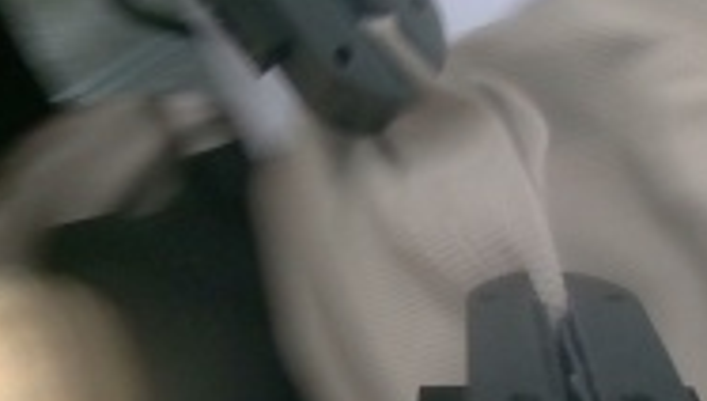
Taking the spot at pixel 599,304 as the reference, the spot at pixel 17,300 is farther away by two hundred fourteen millimetres.
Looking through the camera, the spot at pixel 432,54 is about one hundred twenty-nine millimetres away.
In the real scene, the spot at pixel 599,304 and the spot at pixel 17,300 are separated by two hundred sixty-two millimetres, point to point.
